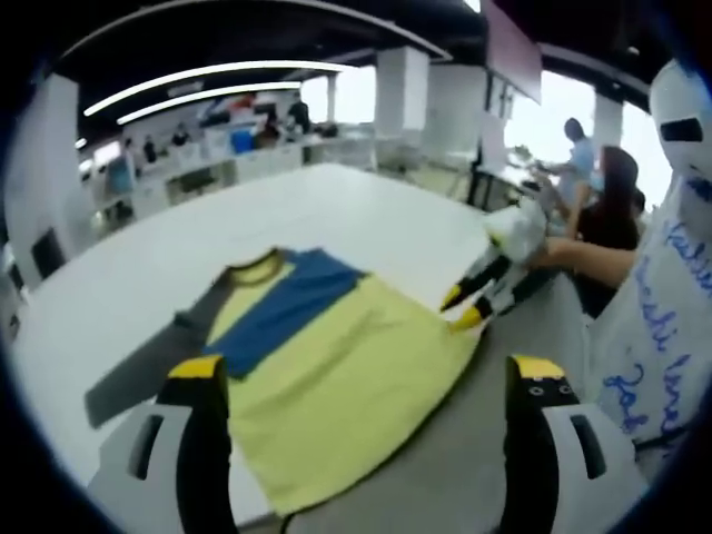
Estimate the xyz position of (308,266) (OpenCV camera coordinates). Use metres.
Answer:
(-0.115, 0.012, 0.479)

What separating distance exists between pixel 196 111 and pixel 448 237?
19.455ft

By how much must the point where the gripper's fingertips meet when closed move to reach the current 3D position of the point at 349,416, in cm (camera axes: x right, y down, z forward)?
(-1.5, 13.6, 11.5)

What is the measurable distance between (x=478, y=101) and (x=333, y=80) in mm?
3400

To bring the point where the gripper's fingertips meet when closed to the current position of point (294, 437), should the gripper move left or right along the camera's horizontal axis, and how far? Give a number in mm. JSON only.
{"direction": "left", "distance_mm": 78}

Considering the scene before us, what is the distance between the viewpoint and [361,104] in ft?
14.381

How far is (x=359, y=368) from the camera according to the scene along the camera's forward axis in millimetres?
298

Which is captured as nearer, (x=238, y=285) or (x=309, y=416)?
(x=309, y=416)

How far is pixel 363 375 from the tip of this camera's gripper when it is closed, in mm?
195

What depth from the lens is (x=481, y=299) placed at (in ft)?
0.961

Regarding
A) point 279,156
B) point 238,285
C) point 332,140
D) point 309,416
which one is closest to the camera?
point 309,416

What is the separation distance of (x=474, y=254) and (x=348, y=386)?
443mm

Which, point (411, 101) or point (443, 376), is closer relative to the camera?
point (443, 376)

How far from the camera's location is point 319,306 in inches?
15.38

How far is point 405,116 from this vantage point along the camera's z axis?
366.9 centimetres

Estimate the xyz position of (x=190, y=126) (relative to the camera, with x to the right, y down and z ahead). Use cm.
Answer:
(-389.5, -300.9, 358.1)

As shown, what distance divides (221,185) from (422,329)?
3383mm

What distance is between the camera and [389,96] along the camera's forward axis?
11.901ft

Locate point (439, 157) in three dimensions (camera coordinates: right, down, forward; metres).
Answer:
(1.556, -2.130, 4.398)

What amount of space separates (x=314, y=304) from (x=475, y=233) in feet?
1.685

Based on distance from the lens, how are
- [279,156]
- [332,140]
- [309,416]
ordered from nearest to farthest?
[309,416], [279,156], [332,140]

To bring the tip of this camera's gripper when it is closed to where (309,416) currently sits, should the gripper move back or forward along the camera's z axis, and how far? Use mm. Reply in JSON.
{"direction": "forward", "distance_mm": 110}

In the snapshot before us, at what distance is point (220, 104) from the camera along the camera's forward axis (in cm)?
374.4

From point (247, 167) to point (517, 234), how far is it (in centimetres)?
251.2

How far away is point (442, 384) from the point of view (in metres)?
0.276

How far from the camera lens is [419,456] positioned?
0.641 feet

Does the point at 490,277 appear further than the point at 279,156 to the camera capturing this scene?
No
